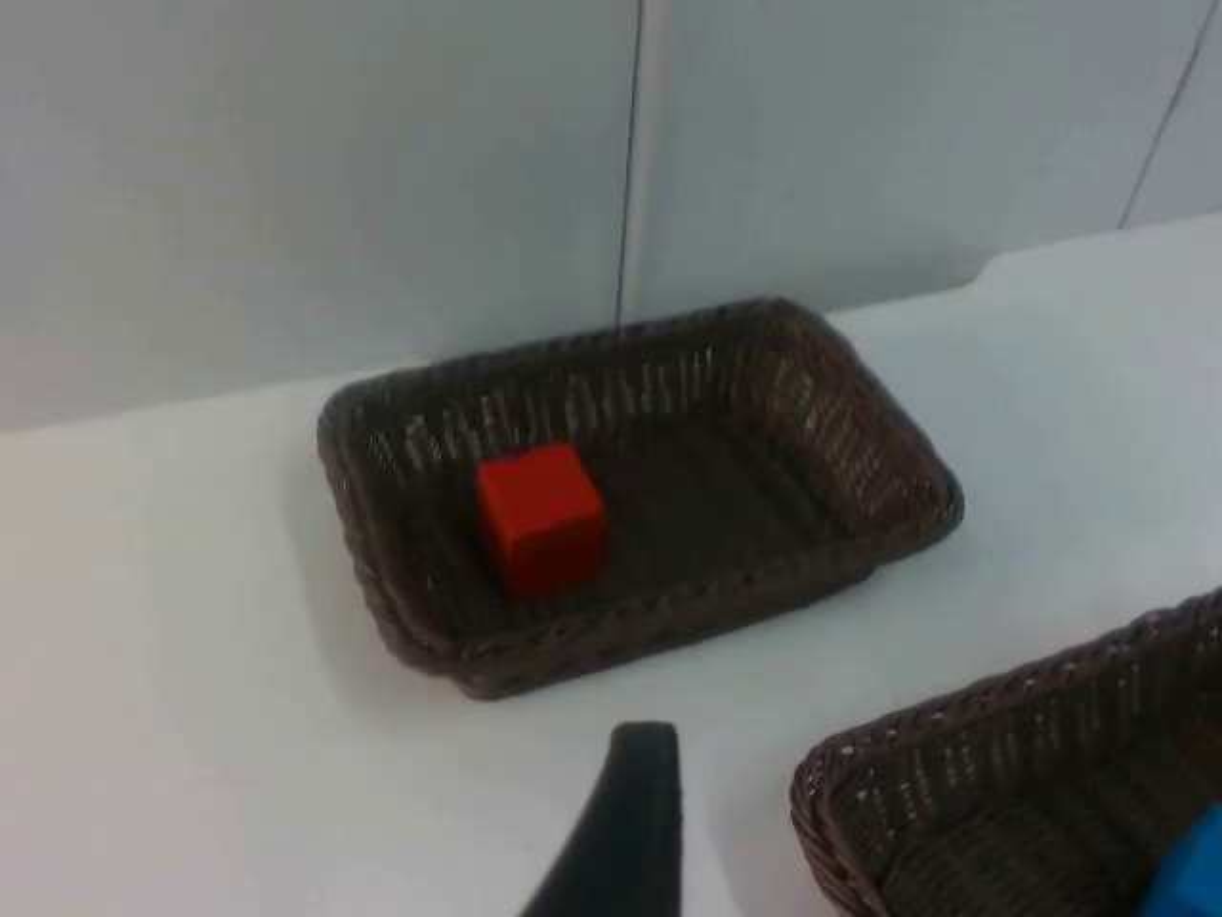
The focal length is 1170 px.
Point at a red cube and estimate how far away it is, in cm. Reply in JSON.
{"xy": [541, 505], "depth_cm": 55.8}
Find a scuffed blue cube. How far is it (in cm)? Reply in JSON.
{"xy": [1190, 877], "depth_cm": 45.1}
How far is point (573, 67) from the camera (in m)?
0.629
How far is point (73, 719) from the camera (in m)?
0.543
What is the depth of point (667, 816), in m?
0.096
